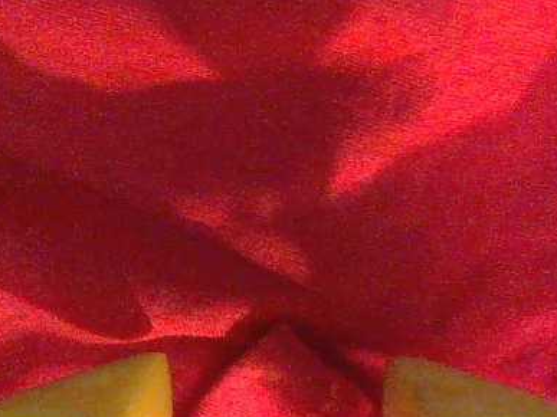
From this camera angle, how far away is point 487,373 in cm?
10.7

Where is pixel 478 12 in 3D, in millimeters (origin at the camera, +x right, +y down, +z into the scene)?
(31, -31, 87)

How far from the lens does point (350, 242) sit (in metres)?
0.093

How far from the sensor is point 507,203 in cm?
9.6

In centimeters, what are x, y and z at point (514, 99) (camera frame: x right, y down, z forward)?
(3.9, -1.8, 9.3)

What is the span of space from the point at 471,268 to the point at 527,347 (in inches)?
0.86

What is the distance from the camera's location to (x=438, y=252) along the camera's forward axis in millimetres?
96

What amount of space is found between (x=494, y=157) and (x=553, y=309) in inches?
1.15

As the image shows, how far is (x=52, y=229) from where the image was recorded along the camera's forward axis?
0.306 ft

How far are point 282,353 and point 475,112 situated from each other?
53 mm

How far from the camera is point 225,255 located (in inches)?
3.85

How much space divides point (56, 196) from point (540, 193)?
0.082 metres

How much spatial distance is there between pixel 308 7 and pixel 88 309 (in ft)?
0.203

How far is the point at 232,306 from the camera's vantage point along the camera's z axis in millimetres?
99

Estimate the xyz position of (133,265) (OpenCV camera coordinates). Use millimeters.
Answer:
(-25, 10, 96)

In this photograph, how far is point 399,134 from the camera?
88 millimetres

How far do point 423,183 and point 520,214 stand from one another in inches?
0.72

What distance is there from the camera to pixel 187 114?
93 millimetres
